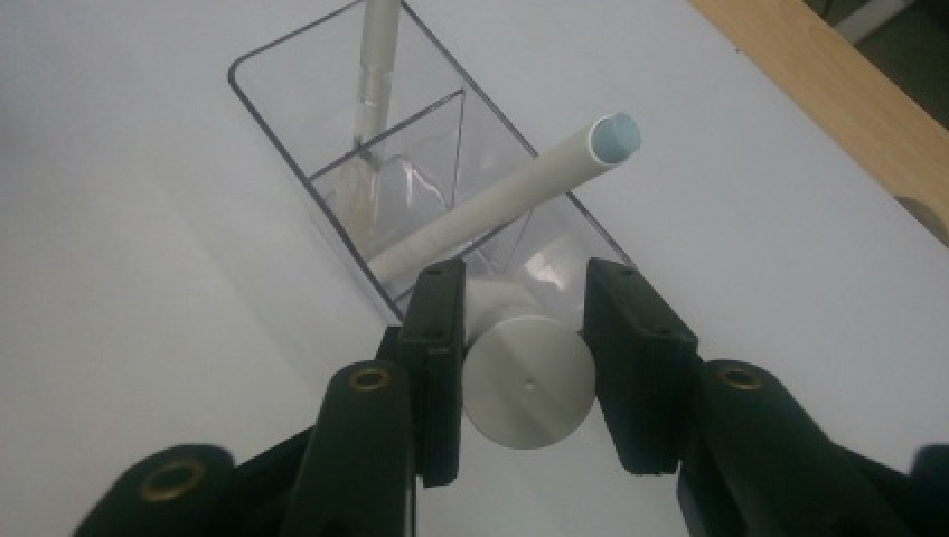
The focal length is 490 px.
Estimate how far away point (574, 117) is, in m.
0.276
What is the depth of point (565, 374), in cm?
8.8
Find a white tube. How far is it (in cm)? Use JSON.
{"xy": [600, 146], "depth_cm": 12.0}
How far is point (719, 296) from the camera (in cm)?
25.1
